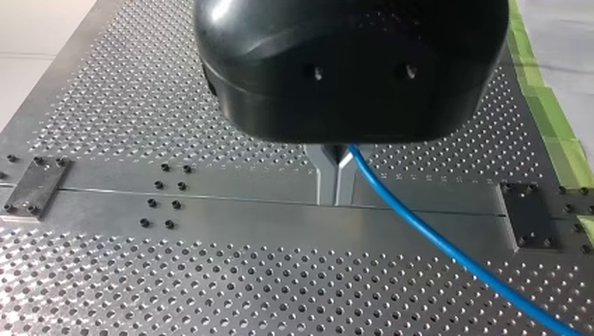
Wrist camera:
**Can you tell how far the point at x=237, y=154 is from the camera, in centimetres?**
59.6 cm.

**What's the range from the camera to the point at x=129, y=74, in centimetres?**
70.6 cm.

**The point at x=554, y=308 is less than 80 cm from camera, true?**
Yes.

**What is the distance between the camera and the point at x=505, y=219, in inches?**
20.9 in.

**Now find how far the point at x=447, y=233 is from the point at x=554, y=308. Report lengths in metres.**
0.134 m.

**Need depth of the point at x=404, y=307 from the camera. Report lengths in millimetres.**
462 mm.

